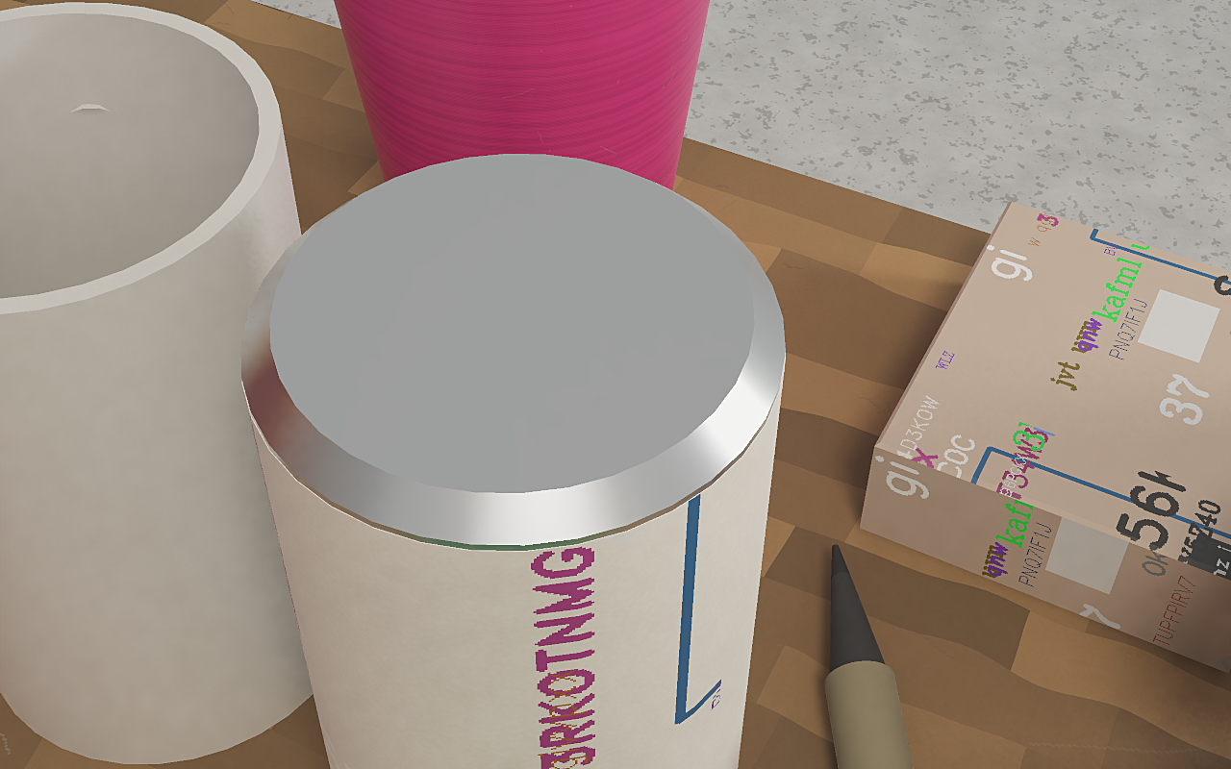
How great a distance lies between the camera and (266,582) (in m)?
0.28

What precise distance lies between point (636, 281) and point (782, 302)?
0.18 metres

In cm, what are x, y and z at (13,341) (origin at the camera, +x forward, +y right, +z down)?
(21.8, -7.9, -0.6)

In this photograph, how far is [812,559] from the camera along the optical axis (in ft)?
1.07

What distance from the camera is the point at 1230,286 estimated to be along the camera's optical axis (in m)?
0.34

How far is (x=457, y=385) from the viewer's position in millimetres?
191

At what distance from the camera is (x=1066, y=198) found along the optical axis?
159.1 cm

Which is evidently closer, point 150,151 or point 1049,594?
point 150,151

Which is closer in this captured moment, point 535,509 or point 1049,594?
point 535,509

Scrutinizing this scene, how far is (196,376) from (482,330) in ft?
0.19

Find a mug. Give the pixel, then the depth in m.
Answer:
[137,385], 0.230 m

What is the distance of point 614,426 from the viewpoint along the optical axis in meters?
0.19

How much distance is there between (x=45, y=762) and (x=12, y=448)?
0.285 ft

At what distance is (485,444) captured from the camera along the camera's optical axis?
0.608ft

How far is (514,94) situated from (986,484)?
0.11 m

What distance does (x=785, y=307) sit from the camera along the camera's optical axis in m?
0.38

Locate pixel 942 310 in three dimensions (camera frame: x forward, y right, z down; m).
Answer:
(0.375, 0.074, -0.017)

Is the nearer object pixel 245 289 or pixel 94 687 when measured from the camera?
pixel 245 289
